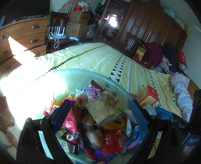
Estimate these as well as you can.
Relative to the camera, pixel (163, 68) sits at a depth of 1235 mm.
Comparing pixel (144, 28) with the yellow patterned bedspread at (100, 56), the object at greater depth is pixel (144, 28).
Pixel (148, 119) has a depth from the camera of 62 mm.
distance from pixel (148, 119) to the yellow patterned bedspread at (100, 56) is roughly 712 mm
